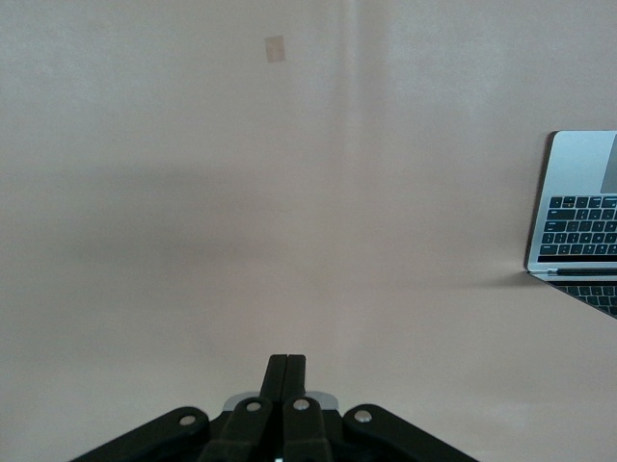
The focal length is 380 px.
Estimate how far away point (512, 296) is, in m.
0.59
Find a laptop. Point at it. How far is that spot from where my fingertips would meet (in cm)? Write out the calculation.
Where the fingertips would meet: at (288, 376), depth ≈ 16.4 cm
Laptop: at (573, 236), depth ≈ 55.5 cm
Forward = object depth − fingertip depth = 55.5 − 16.4 = 39.1 cm
Right of the fingertips ≈ 40.2 cm
Down from the fingertips ≈ -6.1 cm
Total distance = √(forward² + right² + down²) = √(39.1² + 40.2² + (-6.1)²) = 56.4 cm
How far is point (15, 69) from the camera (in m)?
0.48
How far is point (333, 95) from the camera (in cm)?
49.6
